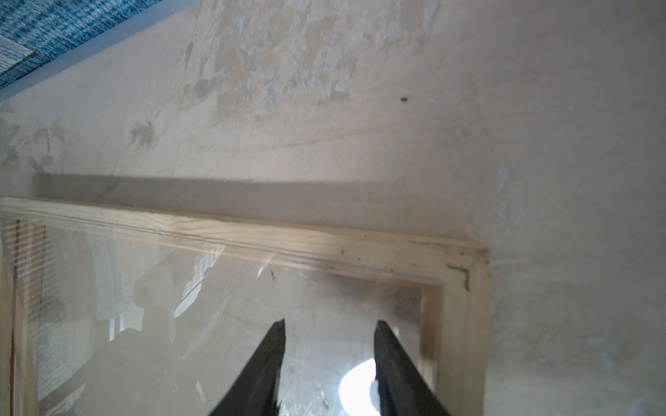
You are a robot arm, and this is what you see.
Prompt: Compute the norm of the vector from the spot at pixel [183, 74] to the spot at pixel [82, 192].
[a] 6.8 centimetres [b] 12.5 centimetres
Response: b

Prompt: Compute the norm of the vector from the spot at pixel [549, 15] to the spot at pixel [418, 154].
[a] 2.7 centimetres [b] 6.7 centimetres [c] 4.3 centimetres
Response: b

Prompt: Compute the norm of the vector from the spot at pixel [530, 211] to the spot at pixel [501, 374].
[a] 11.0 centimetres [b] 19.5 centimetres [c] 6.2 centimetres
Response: c

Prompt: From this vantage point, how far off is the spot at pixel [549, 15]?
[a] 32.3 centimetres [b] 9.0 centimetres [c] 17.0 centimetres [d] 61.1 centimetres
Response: b

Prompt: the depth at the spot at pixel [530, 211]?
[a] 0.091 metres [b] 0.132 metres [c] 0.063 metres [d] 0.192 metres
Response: a

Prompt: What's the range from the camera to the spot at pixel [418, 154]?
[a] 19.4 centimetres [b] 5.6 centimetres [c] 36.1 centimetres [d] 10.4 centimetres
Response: d

